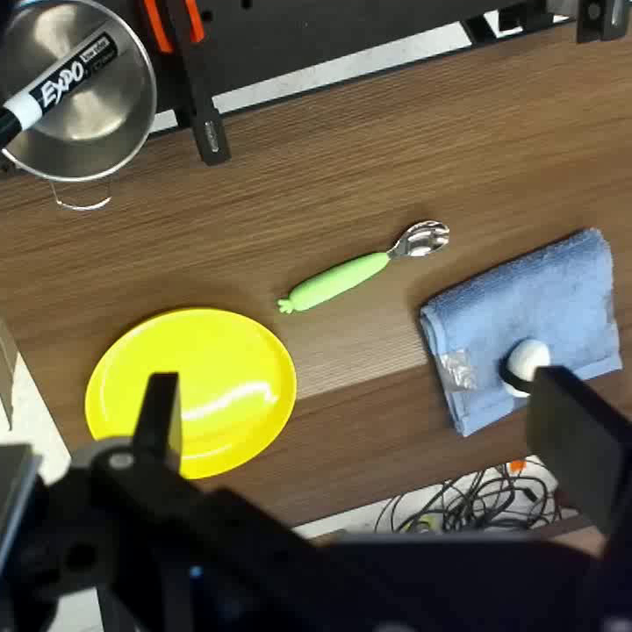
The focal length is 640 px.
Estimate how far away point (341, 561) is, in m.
0.082
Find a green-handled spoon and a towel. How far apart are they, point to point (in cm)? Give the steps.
Green-handled spoon: at (338, 281), depth ≈ 53.6 cm
Towel: at (549, 290), depth ≈ 57.1 cm
Difference in the image plane ≈ 19.2 cm
Depth difference = 57.1 - 53.6 = 3.5 cm
Straight-line distance = √(difference in the image plane² + depth difference²) = √(19.2² + 3.5²) = 19.5 cm
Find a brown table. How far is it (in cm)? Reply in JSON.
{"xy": [298, 202], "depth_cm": 50.9}
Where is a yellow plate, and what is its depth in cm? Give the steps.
Location: (202, 378)
Opposite edges: (105, 352), (285, 425)
Size in pixels = √((285 - 105)² + (425 - 352)²) = 194 px
Physical size ≈ 18.0 cm
Distance from the camera = focal length × physical size / size in pixels = 640 × 18.0 / 194 = 59.4 cm
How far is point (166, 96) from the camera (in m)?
0.412
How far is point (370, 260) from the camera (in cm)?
53.5
